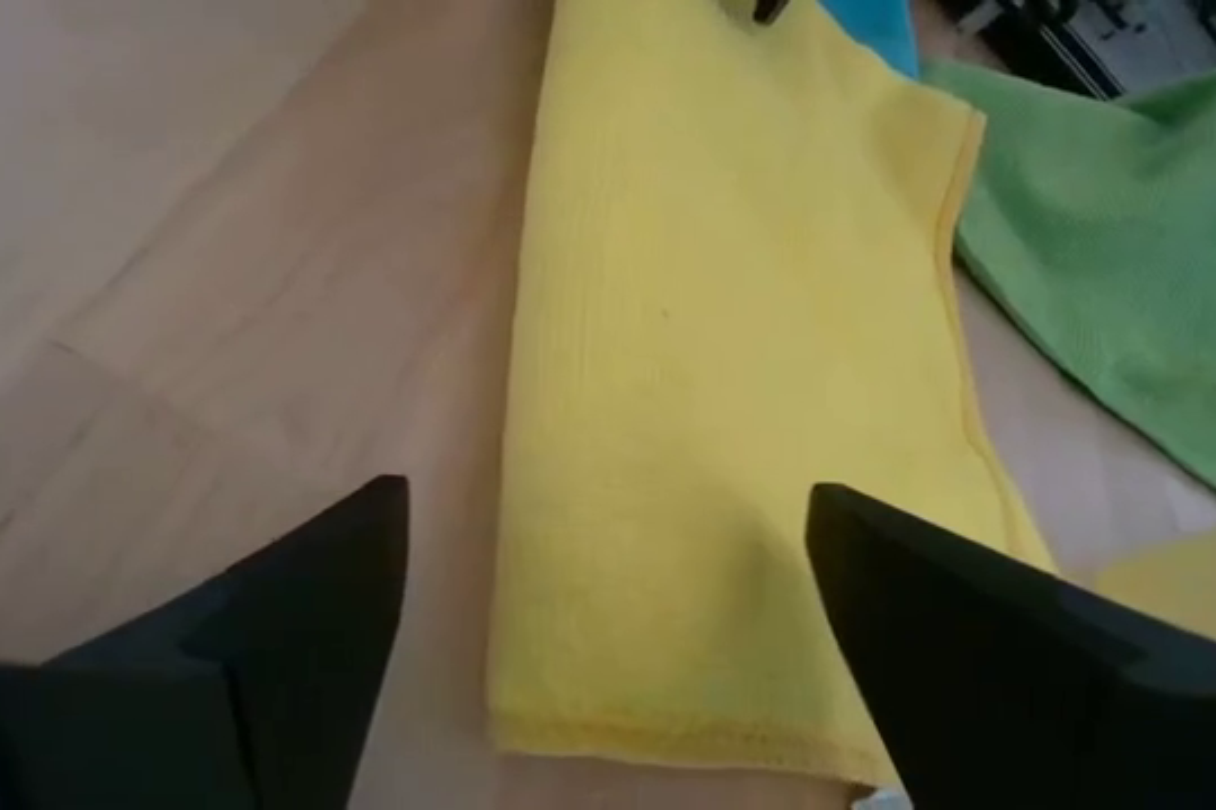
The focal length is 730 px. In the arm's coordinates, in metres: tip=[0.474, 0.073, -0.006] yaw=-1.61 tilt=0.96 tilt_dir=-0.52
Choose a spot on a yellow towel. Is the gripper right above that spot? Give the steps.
Yellow towel: at (739, 370)
Where the gripper would land: (597, 529)
Offset right in the picture ≈ 0.027 m
Offset up in the picture ≈ 0.032 m
Picture right, in the arm's axes = (cos(yaw), sin(yaw)) = (cos(-1.61), sin(-1.61)) = (-0.039, -0.999)
Picture up, in the arm's axes = (-sin(yaw), cos(yaw)) = (0.999, -0.039)
Move = offset right × picture right + offset up × picture up = 0.027 × (-0.039, -0.999) + 0.032 × (0.999, -0.039) = (0.031, -0.028) m
New position = tip + move = (0.474, 0.073) + (0.031, -0.028) = (0.505, 0.045) m
Distance to move = √(0.031² + (-0.028)²) = 0.042 m
Lined up (within 0.02 m)? 0.042 ≥ 0.02, so no
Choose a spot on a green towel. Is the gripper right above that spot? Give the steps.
Green towel: at (1104, 214)
Where the gripper would land: (597, 529)
Offset right in the picture ≈ 0.186 m
Offset up in the picture ≈ 0.126 m
Picture right, in the arm's axes = (cos(yaw), sin(yaw)) = (cos(-1.61), sin(-1.61)) = (-0.039, -0.999)
Picture up, in the arm's axes = (-sin(yaw), cos(yaw)) = (0.999, -0.039)
Move = offset right × picture right + offset up × picture up = 0.186 × (-0.039, -0.999) + 0.126 × (0.999, -0.039) = (0.119, -0.191) m
New position = tip + move = (0.474, 0.073) + (0.119, -0.191) = (0.593, -0.118) m
Distance to move = √(0.119² + (-0.191)²) = 0.225 m
Lined up (within 0.02 m)? 0.225 ≥ 0.02, so no
